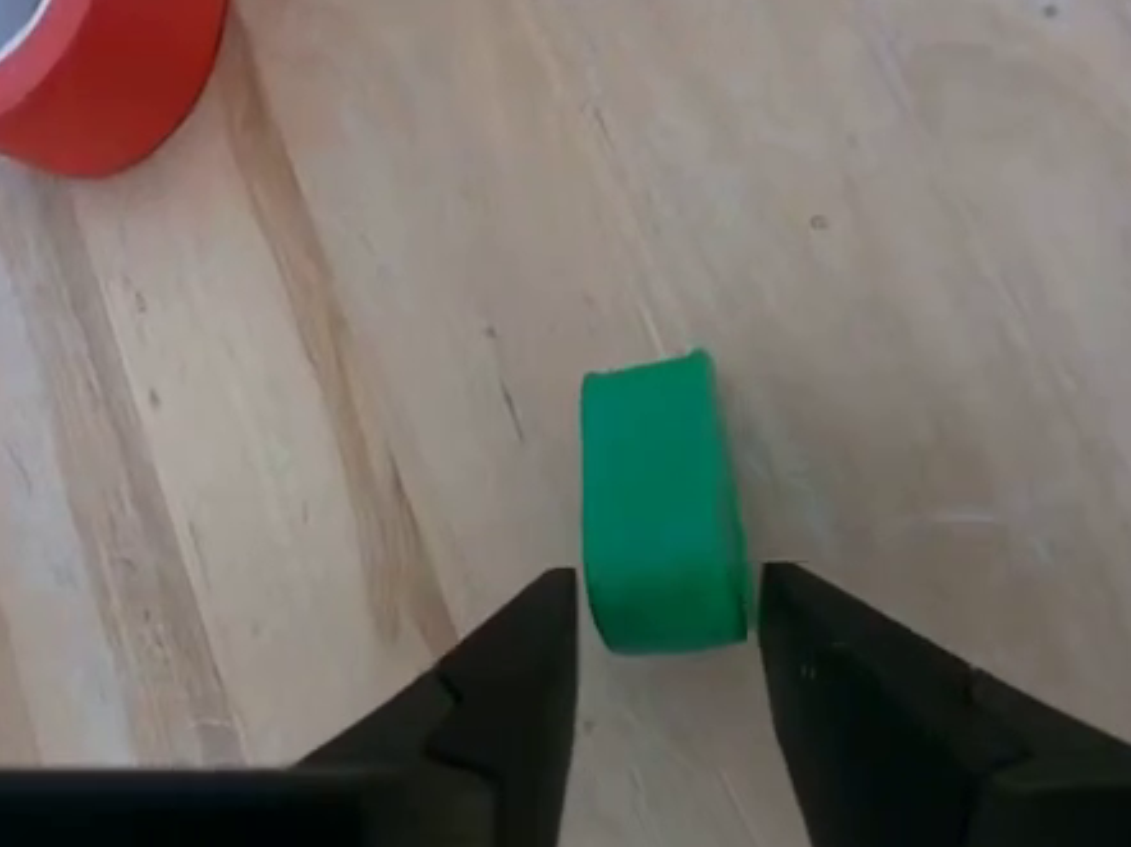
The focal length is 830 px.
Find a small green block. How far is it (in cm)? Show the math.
Pixel: (664, 510)
Edge pixels: (634, 366), (680, 654)
Size in pixels = sqrt((680 - 634)**2 + (654 - 366)**2) = 292 px
Actual size ~ 3.7 cm
Distance = focal length * actual size / size in pixels = 830 * 3.7 / 292 = 10.5 cm
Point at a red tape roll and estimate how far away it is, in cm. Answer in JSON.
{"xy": [34, 65], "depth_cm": 13.2}
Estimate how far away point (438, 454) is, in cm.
13.3
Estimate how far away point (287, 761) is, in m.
0.140
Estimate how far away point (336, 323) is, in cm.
14.0
